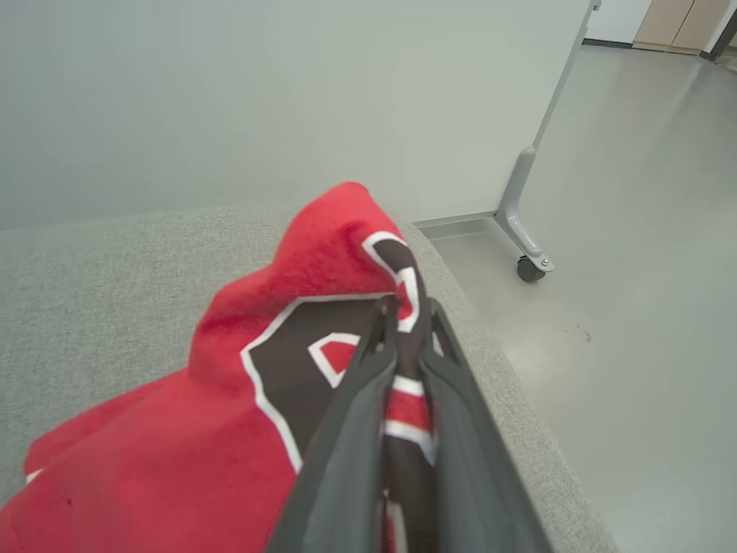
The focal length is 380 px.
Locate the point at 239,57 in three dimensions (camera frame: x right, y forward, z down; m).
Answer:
(-0.168, 0.501, -0.287)

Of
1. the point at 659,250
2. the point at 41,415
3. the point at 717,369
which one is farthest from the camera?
the point at 659,250

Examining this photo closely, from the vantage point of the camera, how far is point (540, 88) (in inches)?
26.86

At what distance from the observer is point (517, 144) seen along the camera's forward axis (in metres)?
0.761

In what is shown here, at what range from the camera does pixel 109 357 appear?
0.227m

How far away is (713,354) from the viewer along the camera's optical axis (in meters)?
0.751

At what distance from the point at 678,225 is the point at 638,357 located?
1.992 feet

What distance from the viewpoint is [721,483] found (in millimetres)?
565

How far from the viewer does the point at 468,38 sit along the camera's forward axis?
0.575 m

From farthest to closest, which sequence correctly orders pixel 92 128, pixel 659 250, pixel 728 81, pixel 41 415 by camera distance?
pixel 728 81, pixel 659 250, pixel 92 128, pixel 41 415

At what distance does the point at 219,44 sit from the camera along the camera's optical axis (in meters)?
0.486

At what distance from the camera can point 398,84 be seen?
0.594 metres

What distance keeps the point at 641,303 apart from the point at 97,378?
1.008 meters

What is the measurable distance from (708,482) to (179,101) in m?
0.992

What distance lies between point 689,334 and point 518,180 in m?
0.514

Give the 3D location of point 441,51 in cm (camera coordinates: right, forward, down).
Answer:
(11.4, 57.8, -35.0)

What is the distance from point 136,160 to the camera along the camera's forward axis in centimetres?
55.4

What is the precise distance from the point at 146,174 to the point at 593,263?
0.974 m

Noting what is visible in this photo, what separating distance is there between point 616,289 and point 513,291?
0.269 m

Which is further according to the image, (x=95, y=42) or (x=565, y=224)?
(x=565, y=224)

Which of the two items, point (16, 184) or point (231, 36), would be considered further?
point (16, 184)

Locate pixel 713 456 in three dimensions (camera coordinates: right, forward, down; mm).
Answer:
(598, 598, 314)

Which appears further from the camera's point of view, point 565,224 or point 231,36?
point 565,224
